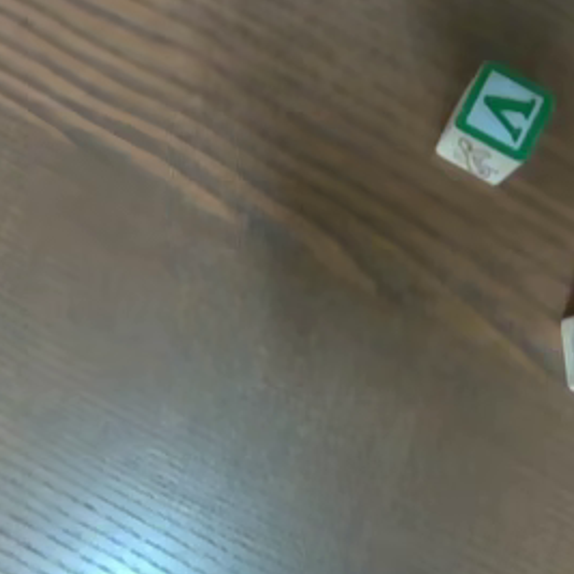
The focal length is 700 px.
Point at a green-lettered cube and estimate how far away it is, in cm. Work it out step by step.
Location: (497, 123)
Edge pixels: (460, 104), (534, 144)
Size in pixels = sqrt((534 - 460)^2 + (144 - 104)^2) = 84 px
Real size: about 3.1 cm
Distance = focal length * real size / size in pixels = 700 * 3.1 / 84 = 25.8 cm
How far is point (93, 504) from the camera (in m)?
0.28
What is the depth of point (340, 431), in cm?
28.5
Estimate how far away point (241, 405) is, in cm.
28.4
